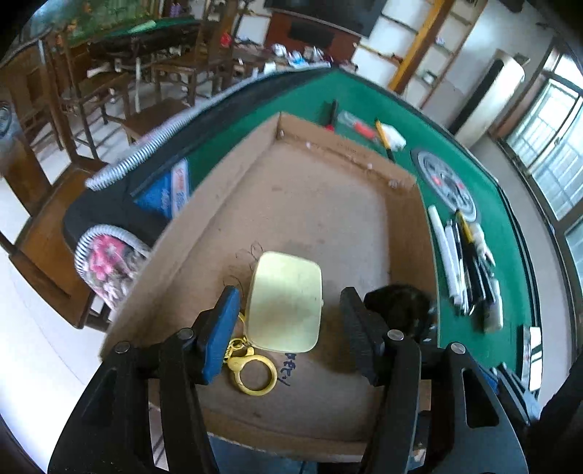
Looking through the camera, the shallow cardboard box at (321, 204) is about 223 millimeters away.
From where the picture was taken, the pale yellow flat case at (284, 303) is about 131 millimeters away.
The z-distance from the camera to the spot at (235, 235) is 176 millimeters.
